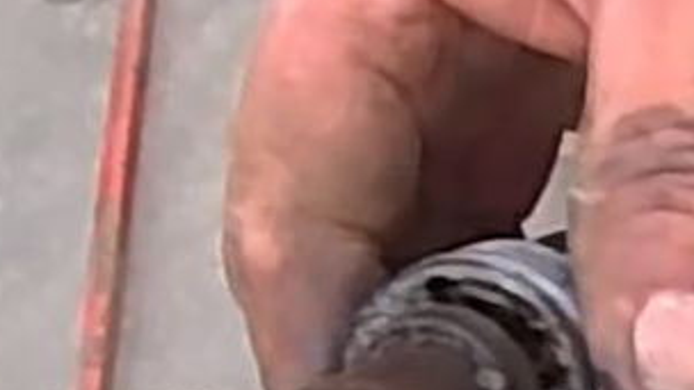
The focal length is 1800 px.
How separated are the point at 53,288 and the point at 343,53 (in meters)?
0.50

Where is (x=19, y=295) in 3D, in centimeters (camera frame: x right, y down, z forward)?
(-12.8, 3.9, 71.3)

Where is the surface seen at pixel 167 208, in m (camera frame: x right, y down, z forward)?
(-0.071, 0.005, 0.720)

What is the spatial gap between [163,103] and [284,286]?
1.668 ft

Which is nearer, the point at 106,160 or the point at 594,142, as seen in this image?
the point at 594,142

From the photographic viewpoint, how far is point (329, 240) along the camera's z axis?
0.23 metres

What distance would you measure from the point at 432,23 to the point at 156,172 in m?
0.50

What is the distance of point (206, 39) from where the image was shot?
0.74 meters

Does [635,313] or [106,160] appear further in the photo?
[106,160]

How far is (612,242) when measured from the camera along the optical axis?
20.7 cm

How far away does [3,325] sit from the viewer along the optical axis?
710 mm

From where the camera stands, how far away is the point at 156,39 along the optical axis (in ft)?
2.40

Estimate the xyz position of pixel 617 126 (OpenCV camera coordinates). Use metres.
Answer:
(0.032, -0.008, 0.210)

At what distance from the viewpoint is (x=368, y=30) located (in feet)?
0.74

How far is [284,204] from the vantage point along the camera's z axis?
225 millimetres

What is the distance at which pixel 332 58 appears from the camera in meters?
0.23

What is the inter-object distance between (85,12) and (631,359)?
0.56 meters

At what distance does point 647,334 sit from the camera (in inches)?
7.96

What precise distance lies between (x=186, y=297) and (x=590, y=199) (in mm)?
514

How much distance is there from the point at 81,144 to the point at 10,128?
0.03m
